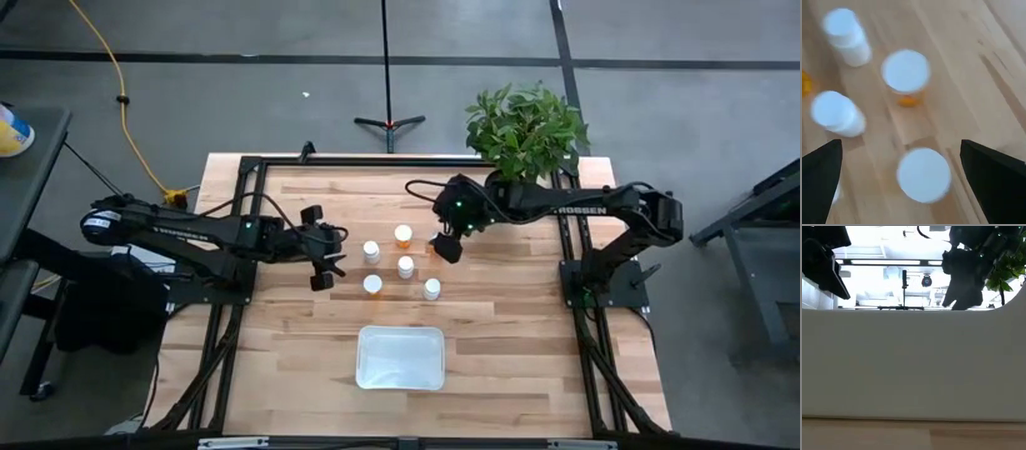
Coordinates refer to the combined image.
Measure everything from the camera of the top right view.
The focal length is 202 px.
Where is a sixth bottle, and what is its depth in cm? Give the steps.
Pixel: (924, 174)
Opposite edges: (923, 147), (923, 203)
Apparent span = 203 − 147 = 56 px
Actual span ≈ 4.6 cm
Distance from the camera = focal length × actual span ÷ apparent span = 202 × 4.6 ÷ 56 = 16.6 cm
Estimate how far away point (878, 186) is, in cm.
23.8
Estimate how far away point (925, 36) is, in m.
0.280
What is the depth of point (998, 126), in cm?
23.5
